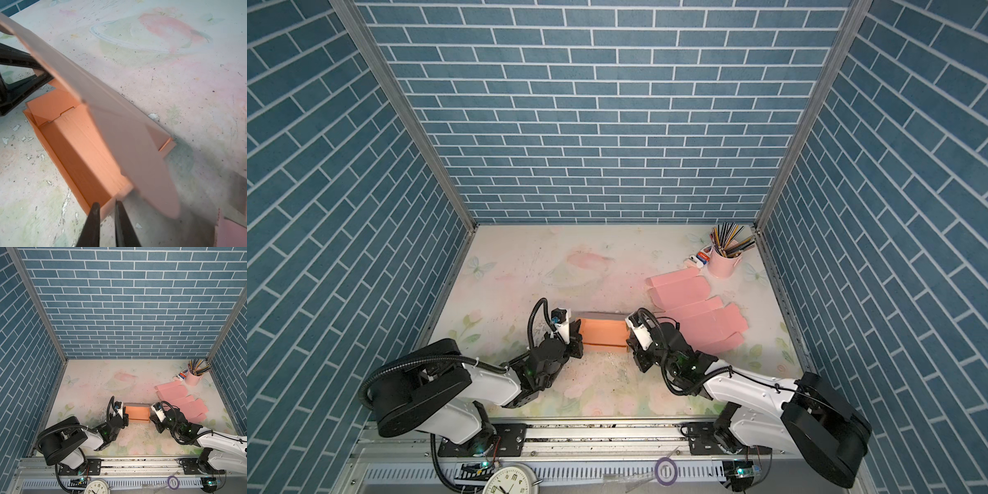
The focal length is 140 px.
[request] Relative to the hand, does the long tray seen at (79, 150) fall on the left or right?
[reply] Relative to the end effector, the long tray seen at (79, 150) falls on the left.
[request] Camera-to-long tray seen at (79, 150) range? Give it in m. Roughly is fine.
[reply] From the lens, the long tray seen at (79, 150) is about 0.20 meters away.
